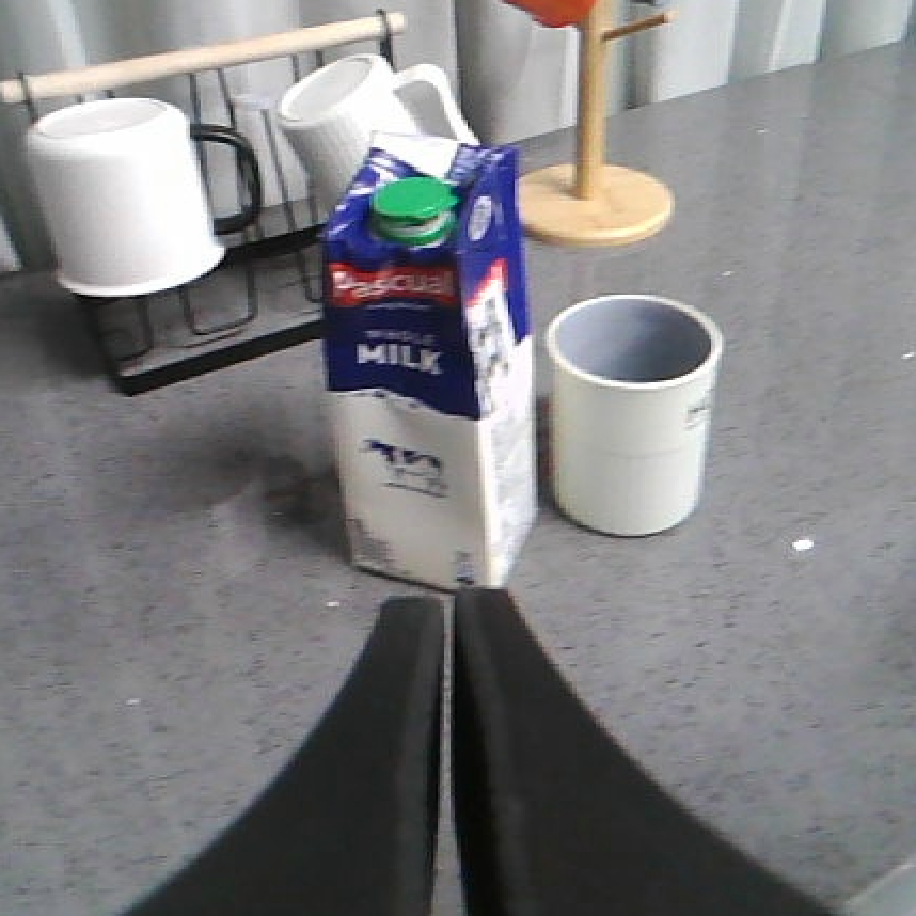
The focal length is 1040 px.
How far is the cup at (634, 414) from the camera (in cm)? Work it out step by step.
True size ≈ 12.0 cm
Opposite edges: (634, 295), (634, 534)
Apparent size = 534 − 295 = 239 px
Distance = focal length × true size ÷ apparent size = 1040 × 12.0 ÷ 239 = 52.2 cm
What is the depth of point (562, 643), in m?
0.467
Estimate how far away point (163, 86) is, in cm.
64.6
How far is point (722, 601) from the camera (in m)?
0.479
